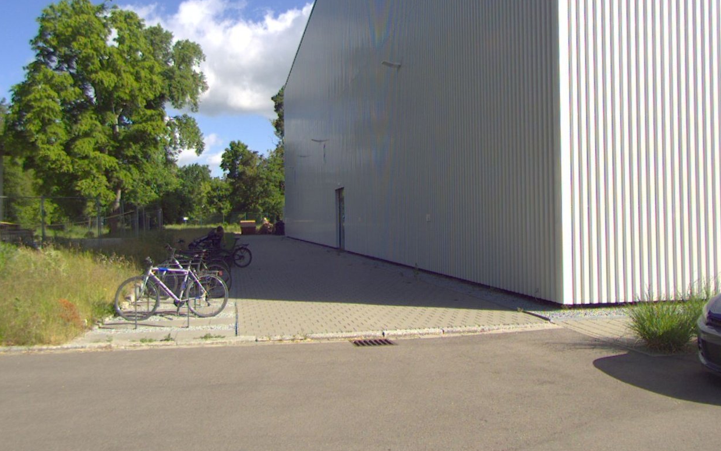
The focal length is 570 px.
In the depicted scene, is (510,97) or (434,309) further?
(510,97)

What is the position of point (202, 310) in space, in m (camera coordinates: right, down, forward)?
(-2.60, 1.33, 9.28)

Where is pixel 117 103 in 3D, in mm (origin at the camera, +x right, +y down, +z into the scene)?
(-19180, -9223, 43955)

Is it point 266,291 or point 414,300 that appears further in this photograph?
point 266,291

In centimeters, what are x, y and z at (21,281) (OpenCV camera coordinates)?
(-528, 83, 864)

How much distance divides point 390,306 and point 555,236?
2830 mm

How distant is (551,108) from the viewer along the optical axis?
30.2 ft

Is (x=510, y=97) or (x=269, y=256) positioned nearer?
(x=510, y=97)

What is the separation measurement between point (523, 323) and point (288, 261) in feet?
41.7

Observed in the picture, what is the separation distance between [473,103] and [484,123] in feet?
2.27

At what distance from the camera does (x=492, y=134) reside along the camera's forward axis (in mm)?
11273

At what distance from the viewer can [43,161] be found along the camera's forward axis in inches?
1578

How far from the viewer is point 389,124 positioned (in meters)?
18.4

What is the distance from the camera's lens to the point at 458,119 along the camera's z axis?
13.1 metres

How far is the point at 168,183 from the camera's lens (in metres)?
60.1

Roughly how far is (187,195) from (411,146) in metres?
49.1

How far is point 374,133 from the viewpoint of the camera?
66.9ft

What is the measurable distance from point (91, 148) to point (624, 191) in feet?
128

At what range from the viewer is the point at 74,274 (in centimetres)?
924

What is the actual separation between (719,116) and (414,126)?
24.8ft

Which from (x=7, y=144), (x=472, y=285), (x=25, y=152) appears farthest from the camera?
(x=25, y=152)

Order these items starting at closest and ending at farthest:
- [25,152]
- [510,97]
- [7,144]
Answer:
[510,97] < [7,144] < [25,152]

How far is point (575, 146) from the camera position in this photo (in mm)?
9230
